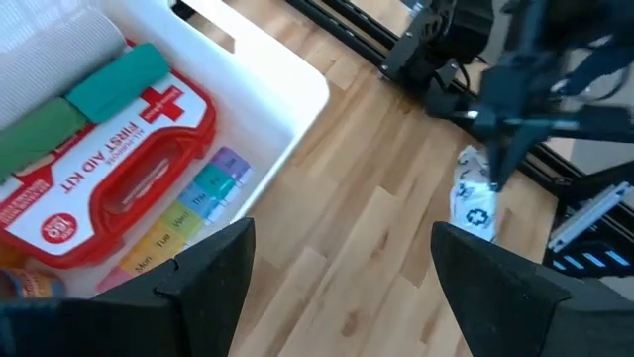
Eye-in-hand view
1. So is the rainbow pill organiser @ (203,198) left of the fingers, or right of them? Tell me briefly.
The rainbow pill organiser @ (203,198) lies to the gripper's left.
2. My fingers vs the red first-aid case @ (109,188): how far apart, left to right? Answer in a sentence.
I need to move sideways to line up with the red first-aid case @ (109,188), and the move is 9.1 in left.
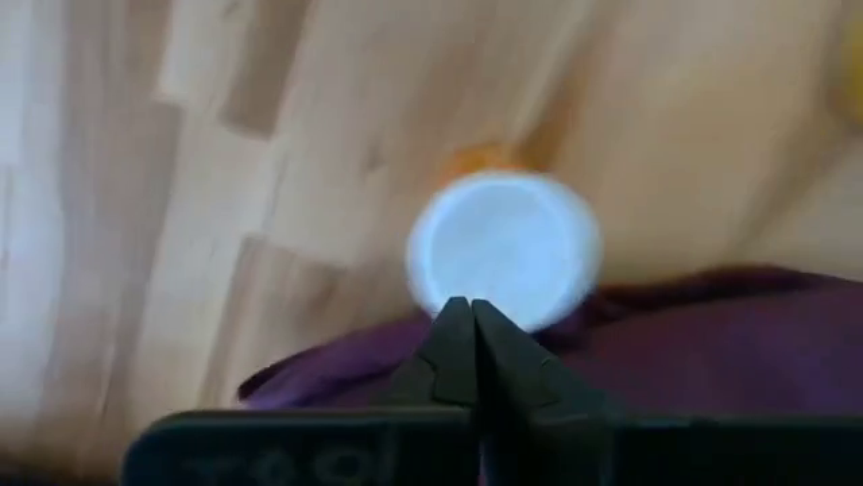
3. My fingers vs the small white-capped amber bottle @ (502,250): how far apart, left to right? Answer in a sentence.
I need to move sideways to line up with the small white-capped amber bottle @ (502,250), and the move is 0.3 in right.
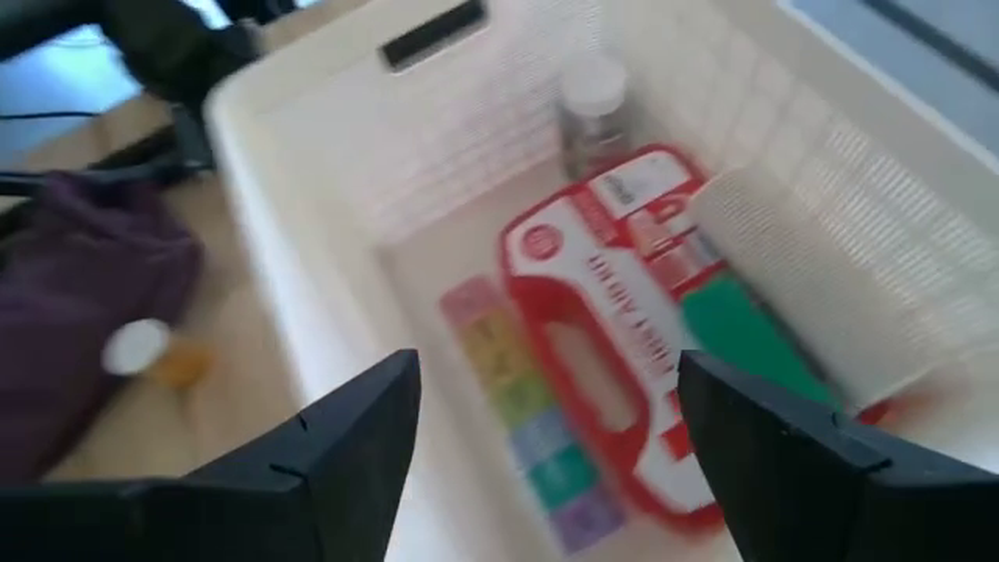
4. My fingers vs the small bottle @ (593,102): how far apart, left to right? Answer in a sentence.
I need to move sideways to line up with the small bottle @ (593,102), and the move is 2.1 in right.
